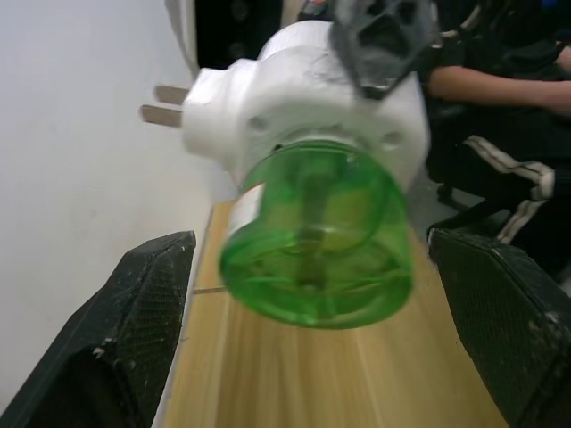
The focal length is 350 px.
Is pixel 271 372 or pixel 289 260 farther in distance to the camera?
pixel 271 372

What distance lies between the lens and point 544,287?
65mm

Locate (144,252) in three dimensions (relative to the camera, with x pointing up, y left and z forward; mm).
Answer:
(-9, 31, 78)

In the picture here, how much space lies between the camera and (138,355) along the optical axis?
6.4 centimetres

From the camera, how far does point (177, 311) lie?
0.279ft

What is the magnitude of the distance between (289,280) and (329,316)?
1.5cm

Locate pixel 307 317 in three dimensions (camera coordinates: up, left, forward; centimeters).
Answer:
(-2.7, -0.6, 9.0)

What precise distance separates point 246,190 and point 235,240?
0.059 feet

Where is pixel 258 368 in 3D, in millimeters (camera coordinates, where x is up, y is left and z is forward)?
(-151, 26, 341)

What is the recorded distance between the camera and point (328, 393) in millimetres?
305

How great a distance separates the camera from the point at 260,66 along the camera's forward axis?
9.8 centimetres

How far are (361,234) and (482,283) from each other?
2.9 cm

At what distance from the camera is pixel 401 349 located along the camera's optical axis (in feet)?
1.055

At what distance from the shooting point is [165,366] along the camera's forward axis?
76mm

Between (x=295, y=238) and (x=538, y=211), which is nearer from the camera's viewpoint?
(x=295, y=238)

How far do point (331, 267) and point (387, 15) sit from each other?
0.064 meters

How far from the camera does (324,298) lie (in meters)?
0.087

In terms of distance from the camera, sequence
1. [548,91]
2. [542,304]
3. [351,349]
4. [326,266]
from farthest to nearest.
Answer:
[548,91]
[351,349]
[326,266]
[542,304]

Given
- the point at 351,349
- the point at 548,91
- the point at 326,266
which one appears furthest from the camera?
the point at 548,91

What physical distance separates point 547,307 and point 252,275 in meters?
0.059

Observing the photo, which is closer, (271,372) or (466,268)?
(466,268)

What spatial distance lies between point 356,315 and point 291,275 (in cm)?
2.0

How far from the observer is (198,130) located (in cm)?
10.2
